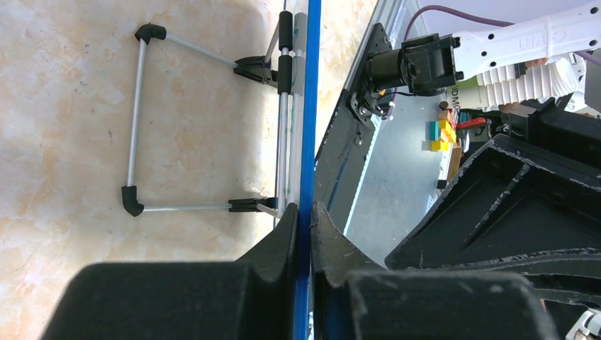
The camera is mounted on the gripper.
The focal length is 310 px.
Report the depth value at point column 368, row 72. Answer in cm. 53 cm
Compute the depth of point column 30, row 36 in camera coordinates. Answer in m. 0.20 m
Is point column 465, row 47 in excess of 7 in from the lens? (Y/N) Y
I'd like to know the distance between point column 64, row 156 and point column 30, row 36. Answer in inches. 3 in
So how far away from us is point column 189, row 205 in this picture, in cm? 29 cm
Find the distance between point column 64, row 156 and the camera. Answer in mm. 213 mm
